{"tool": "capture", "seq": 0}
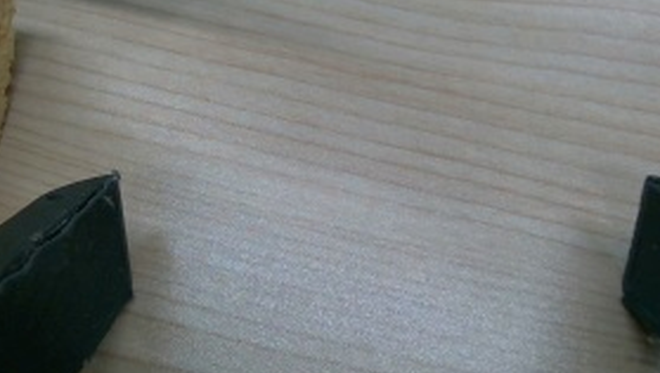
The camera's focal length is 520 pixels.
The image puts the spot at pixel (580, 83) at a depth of 116 mm.
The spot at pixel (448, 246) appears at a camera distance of 103 mm.
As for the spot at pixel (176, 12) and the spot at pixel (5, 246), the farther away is the spot at pixel (176, 12).
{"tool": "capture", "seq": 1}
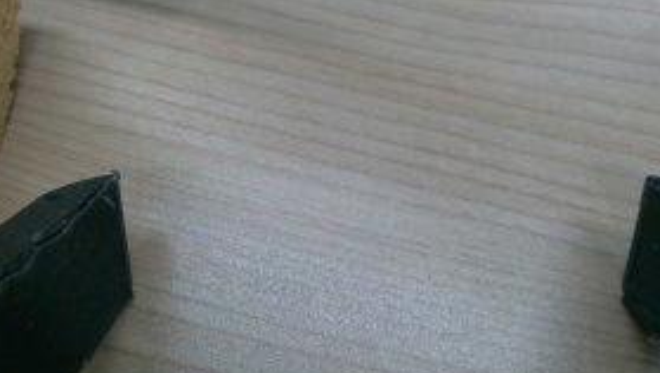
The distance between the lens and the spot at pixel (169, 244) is 104 mm.
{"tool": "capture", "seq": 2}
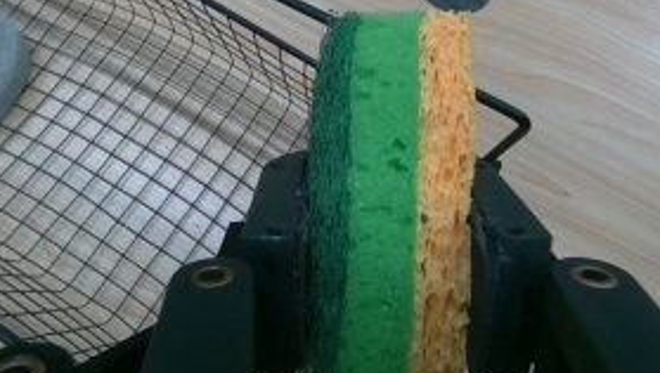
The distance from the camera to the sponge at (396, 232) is 77 mm.
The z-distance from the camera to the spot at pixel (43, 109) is 275 mm.
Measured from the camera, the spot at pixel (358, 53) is 82 mm away.
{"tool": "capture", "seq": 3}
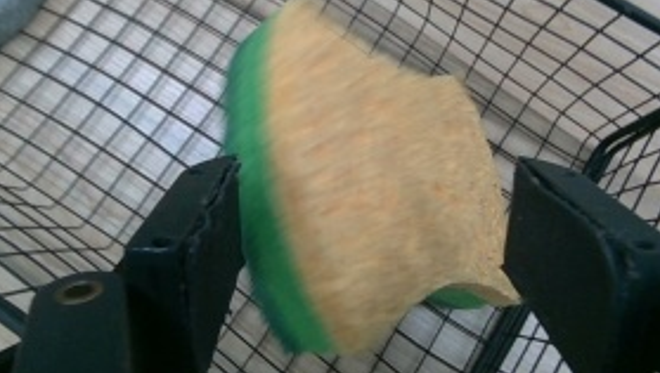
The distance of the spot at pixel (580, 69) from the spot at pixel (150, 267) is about 193 mm.
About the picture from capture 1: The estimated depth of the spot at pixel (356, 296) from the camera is 99 mm.
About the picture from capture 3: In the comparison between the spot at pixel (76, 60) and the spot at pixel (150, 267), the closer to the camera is the spot at pixel (150, 267).
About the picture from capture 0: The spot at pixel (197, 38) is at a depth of 122 mm.
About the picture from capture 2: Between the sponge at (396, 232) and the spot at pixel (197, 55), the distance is 244 mm.
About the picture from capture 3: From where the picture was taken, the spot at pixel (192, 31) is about 208 mm away.
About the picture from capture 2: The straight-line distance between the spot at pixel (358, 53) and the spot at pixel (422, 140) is 18 mm.
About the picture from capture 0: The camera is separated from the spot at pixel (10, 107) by 116 mm.
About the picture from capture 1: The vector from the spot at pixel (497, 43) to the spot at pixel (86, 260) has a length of 99 mm.
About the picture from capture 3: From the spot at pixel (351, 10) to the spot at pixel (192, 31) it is 66 mm.
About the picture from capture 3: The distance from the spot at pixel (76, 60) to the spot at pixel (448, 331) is 178 mm.
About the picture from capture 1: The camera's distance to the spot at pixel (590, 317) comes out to 97 mm.
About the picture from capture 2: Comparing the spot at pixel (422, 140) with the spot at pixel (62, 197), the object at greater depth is the spot at pixel (62, 197).
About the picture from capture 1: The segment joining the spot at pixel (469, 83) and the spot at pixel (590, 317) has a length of 54 mm.
